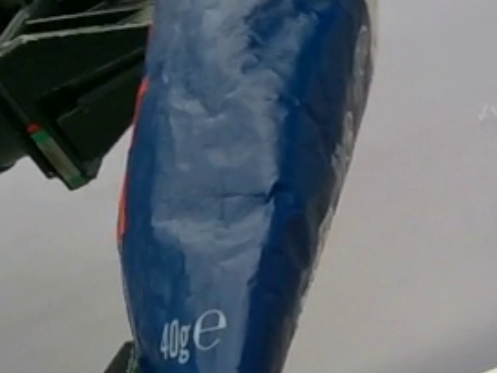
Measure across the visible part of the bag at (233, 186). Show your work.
Actual size ≈ 3.1 cm
Edges: (128, 167), (334, 205)
Size in pixels = sqrt((334 - 128)^2 + (205 - 167)^2) = 209 px
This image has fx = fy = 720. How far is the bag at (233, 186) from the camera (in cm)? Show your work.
Depth = focal length * actual size / size in pixels = 720 * 3.1 / 209 = 10.7 cm
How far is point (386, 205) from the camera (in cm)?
80.8
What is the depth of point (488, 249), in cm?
84.4
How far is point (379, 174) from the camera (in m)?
0.798
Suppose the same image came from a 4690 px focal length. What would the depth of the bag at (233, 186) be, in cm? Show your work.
Depth = focal length * actual size / size in pixels = 4690 * 3.1 / 209 = 69.6 cm
